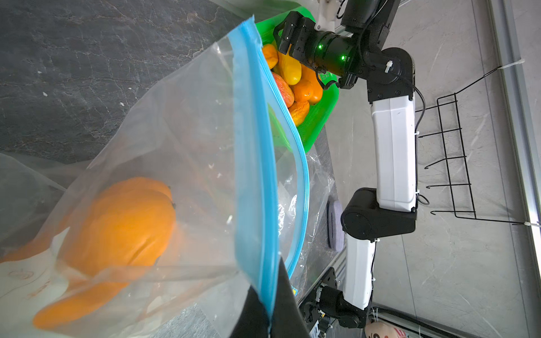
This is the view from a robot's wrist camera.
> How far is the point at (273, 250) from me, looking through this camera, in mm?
about 76 millimeters
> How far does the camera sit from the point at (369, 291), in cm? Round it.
about 42 centimeters
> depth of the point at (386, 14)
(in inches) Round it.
about 10 inches
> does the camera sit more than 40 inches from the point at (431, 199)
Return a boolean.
false
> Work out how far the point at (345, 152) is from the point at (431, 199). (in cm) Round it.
about 31 centimeters
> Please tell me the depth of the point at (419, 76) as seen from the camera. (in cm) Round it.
about 59 centimeters
